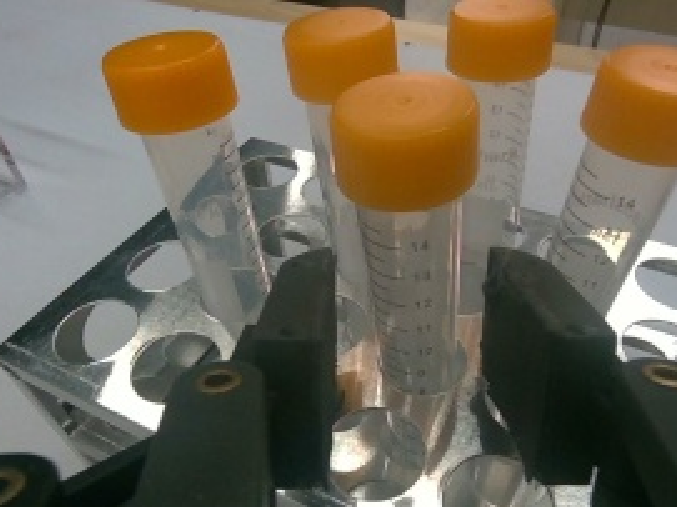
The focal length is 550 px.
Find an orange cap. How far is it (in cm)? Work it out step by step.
Location: (168, 73)
Edges: (112, 97), (229, 68)
Size in the image = sqrt((229 - 112)^2 + (97 - 68)^2) = 121 px
Real size ≈ 2.0 cm
Distance from the camera = focal length * real size / size in the image = 550 * 2.0 / 121 = 9.1 cm
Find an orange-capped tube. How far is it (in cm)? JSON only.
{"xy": [403, 116], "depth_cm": 7.1}
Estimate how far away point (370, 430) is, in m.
0.103
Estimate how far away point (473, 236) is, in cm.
13.1
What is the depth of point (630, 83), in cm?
8.0
